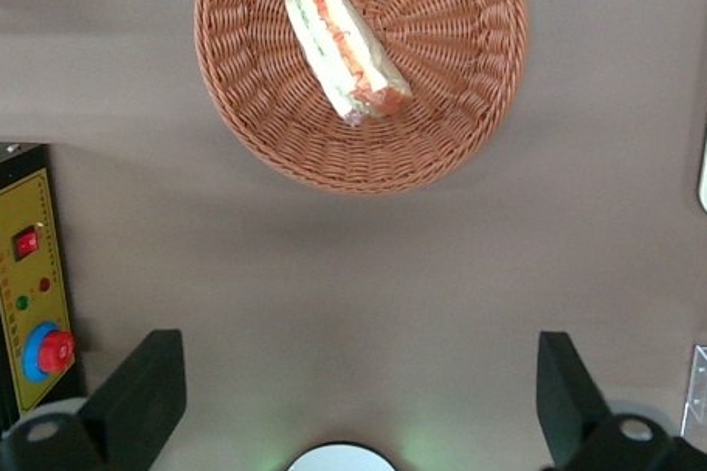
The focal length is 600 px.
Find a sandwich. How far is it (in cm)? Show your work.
Position in the image: (343, 50)
Endpoints: (310, 67), (366, 28)
Size in pixels = sqrt((366 - 310)**2 + (67 - 28)**2) = 68 px
Actual size ~ 5.6 cm
Distance from the camera = focal length * actual size / size in pixels = 600 * 5.6 / 68 = 49.4 cm
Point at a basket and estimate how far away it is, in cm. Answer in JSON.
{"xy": [244, 99], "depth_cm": 56.5}
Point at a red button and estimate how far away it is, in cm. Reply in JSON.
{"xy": [28, 244], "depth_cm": 58.4}
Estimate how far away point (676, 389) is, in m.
0.678
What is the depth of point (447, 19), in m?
0.562
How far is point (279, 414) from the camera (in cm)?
69.9
